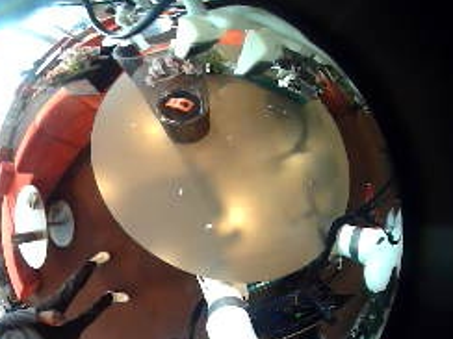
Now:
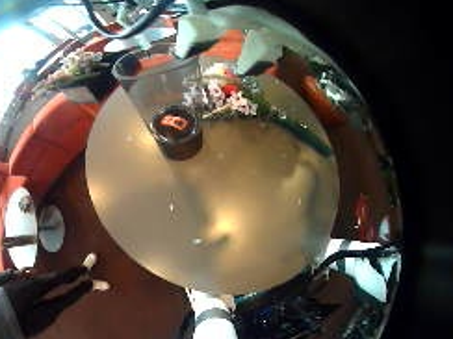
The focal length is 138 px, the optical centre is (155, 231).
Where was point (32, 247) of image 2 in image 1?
[42, 242]
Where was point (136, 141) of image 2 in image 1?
[142, 127]
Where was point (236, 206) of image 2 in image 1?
[248, 190]
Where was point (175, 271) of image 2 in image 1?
[188, 258]
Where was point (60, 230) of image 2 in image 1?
[69, 225]
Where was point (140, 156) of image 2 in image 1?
[146, 142]
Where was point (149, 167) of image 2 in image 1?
[156, 153]
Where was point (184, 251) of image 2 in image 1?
[197, 236]
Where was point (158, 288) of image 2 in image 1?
[169, 278]
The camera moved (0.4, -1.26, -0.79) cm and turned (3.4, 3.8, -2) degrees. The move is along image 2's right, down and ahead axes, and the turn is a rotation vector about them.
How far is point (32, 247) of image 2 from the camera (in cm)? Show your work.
Match in image 1: (42, 242)
Lens distortion: too large to triangulate
Estimated depth ≈ 99.0 cm
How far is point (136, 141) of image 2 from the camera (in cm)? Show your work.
Match in image 1: (142, 127)
Lens distortion: too large to triangulate
Estimated depth ≈ 36.5 cm
